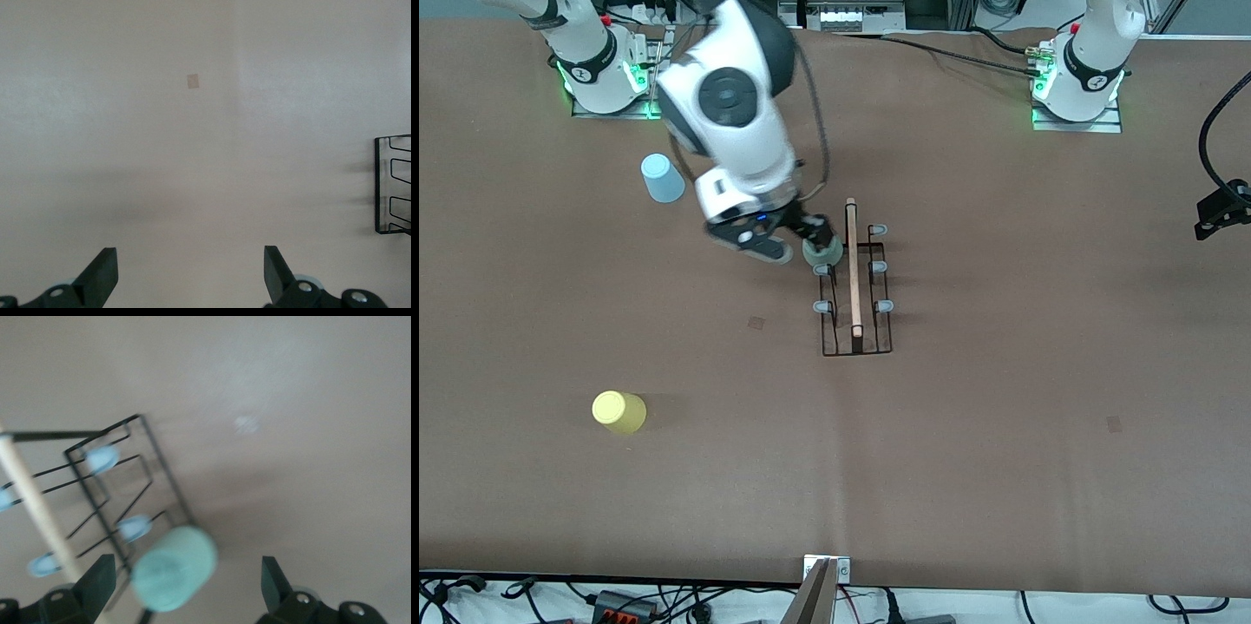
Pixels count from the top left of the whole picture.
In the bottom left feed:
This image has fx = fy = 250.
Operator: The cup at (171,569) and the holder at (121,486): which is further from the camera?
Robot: holder
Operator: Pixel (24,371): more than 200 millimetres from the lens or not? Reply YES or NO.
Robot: YES.
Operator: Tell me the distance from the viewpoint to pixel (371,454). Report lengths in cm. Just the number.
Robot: 33.5
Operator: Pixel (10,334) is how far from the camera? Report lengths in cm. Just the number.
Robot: 35.0
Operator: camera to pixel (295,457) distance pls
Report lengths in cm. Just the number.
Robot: 34.5
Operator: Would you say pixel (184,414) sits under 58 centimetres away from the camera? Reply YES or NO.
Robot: YES.
